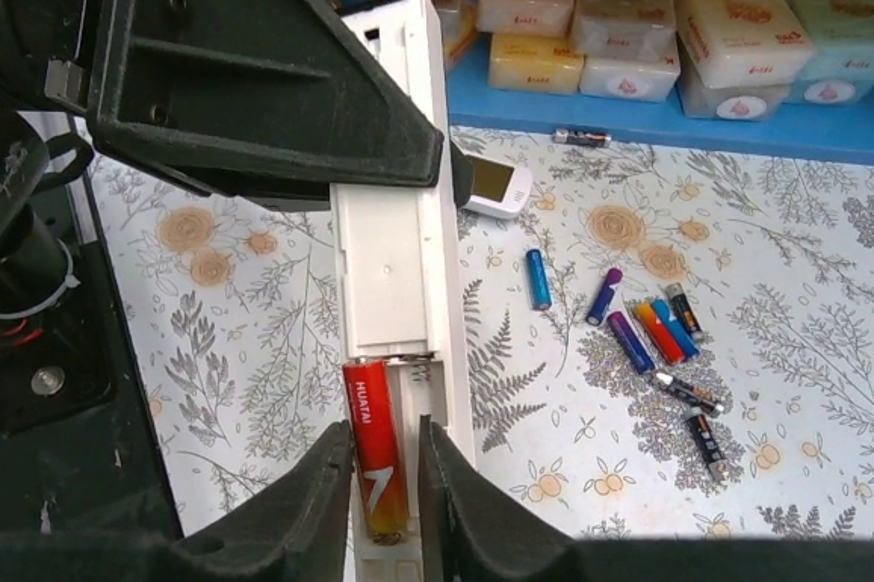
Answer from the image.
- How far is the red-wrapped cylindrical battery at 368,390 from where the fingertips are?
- 17 millimeters
